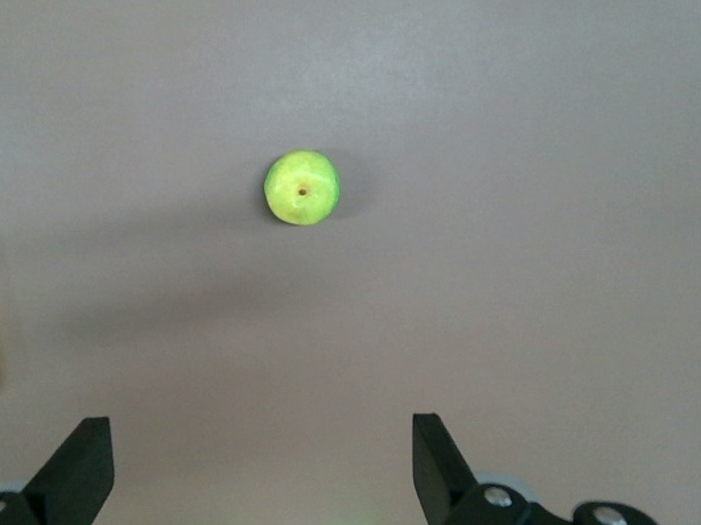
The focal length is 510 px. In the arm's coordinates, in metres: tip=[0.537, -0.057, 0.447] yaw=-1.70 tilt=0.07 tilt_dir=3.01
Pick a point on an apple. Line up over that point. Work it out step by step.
Apple: pixel (301, 189)
Spot straight below the gripper: (283, 219)
Offset right in the picture: about 0.021 m
Offset up in the picture: about 0.041 m
Picture right, in the arm's axes = (cos(yaw), sin(yaw)) = (cos(-1.70), sin(-1.70)) = (-0.129, -0.992)
Picture up, in the arm's axes = (-sin(yaw), cos(yaw)) = (0.992, -0.129)
Move = offset right * picture right + offset up * picture up = 0.021 * (-0.129, -0.992) + 0.041 * (0.992, -0.129) = (0.038, -0.026) m
Goal = tip + move = (0.537, -0.057) + (0.038, -0.026) = (0.575, -0.083) m
Length of the move = sqrt(0.038^2 + (-0.026)^2) = 0.046 m
Lined up before the move (within 0.02 m)? 0.046 >= 0.02, so no
